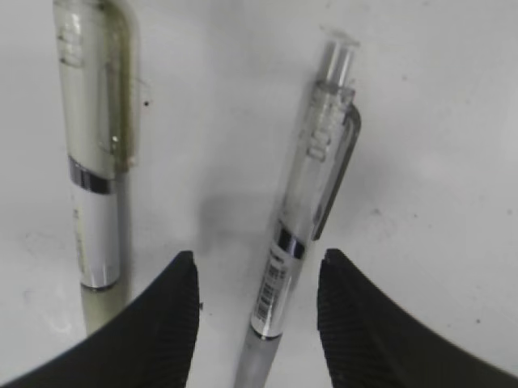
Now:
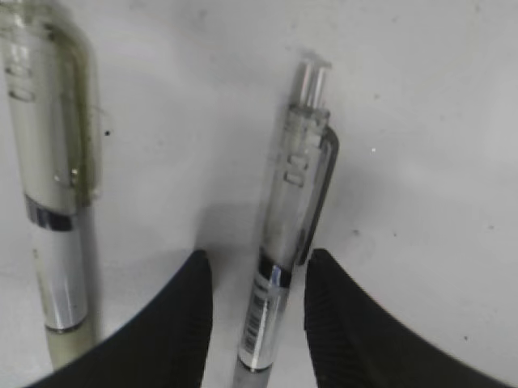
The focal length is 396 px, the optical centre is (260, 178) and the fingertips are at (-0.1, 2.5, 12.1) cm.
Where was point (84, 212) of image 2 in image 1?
[122, 178]
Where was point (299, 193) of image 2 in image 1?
[319, 168]
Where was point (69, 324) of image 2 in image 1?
[102, 284]
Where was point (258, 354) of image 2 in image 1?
[270, 322]
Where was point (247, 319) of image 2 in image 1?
[261, 288]
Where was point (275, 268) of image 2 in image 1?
[291, 239]
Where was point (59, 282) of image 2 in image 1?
[96, 243]
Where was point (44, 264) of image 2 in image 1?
[83, 224]
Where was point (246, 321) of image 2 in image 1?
[260, 289]
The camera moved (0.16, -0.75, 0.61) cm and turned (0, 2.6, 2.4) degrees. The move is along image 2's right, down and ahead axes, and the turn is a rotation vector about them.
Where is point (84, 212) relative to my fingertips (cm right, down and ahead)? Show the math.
Same point in image 1: (122, 178)
Lens distortion: small
Without the rotation = (122, 178) rotated by (0, -2.6, -2.4) degrees = (102, 184)
Shift in y = 184 - 212 = -28 px
Pixels from centre = 184 - 178 = 6 px
Depth = (focal length × move down - pixels from centre × move ahead) / shift = (396 × (-0.75) - 6 × 0.61) / (-28) = (-297 - 3.66) / (-28) = -300.66 / (-28) = 10.7 cm
Right of the camera = (x - centre x) × depth / focal length = (84 - 260) × 10.7 / 396 = -4.8 cm
Down from the camera = (y - centre y) × depth / focal length = (212 - 178) × 10.7 / 396 = 0.9 cm
Offset = (right, down, depth) - fingertips = (-4.8, 0.9, 10.7) - (-0.1, 2.5, 12.1) = (-4.7, -1.6, -1.4) cm
Between the fingers? no
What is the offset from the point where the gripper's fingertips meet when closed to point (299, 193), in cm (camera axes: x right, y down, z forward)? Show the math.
Same point in image 1: (319, 168)
Lens distortion: small
Without the rotation = (319, 168) rotated by (0, -2.6, -2.4) degrees = (300, 166)
Shift in y = 166 - 193 = -27 px
Pixels from centre = 166 - 178 = -12 px
Depth = (focal length × move down - pixels from centre × move ahead) / shift = (396 × (-0.75) - (-12) × 0.61) / (-27) = (-297 - (-7.32)) / (-27) = -289.68 / (-27) = 10.7 cm
Right of the camera = (x - centre x) × depth / focal length = (299 - 260) × 10.7 / 396 = 1.1 cm
Down from the camera = (y - centre y) × depth / focal length = (193 - 178) × 10.7 / 396 = 0.4 cm
Offset = (right, down, depth) - fingertips = (1.1, 0.4, 10.7) - (-0.1, 2.5, 12.1) = (1.2, -2.1, -1.4) cm
Between the fingers? no
